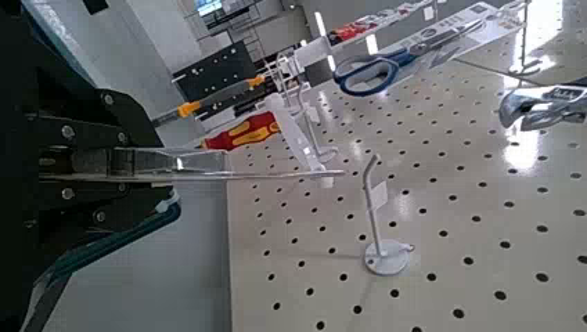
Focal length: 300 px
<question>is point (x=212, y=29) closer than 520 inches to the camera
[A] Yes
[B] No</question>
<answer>[A]</answer>
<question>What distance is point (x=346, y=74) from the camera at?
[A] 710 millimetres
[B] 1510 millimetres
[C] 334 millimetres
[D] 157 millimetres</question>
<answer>[C]</answer>
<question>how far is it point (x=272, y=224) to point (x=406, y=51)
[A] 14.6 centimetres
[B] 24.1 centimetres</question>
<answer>[B]</answer>
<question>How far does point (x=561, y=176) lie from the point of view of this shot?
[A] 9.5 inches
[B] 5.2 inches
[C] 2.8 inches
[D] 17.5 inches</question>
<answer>[A]</answer>
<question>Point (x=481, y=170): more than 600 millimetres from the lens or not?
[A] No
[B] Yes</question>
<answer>[A]</answer>
